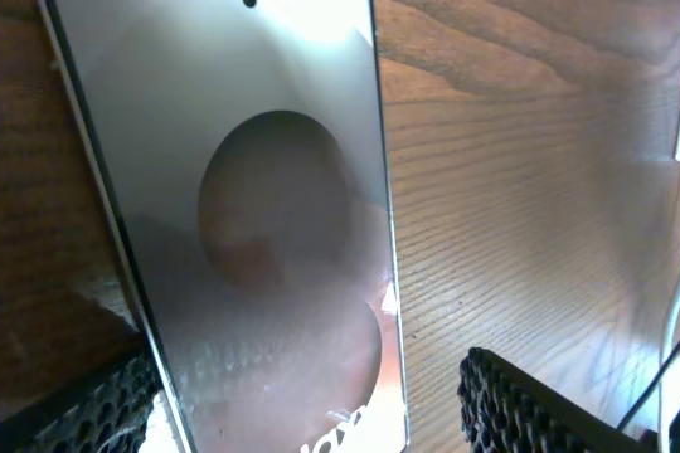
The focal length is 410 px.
the phone at (224, 92) position wrt fingertips: left 1.7 centimetres, up 5.9 centimetres and forward 2.3 centimetres
